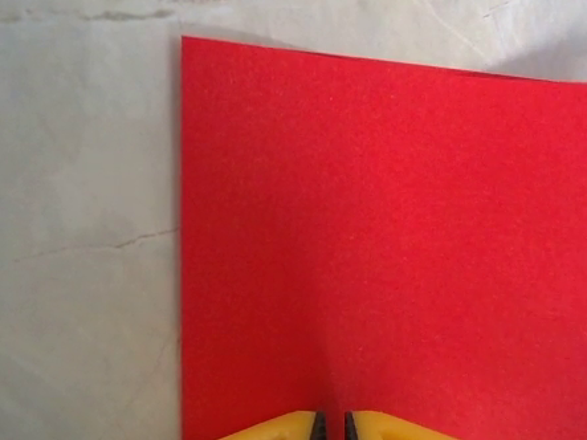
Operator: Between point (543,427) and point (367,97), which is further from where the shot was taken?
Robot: Point (543,427)
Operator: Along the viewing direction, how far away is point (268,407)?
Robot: 0.085 m
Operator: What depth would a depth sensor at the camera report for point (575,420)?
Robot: 0.142 m
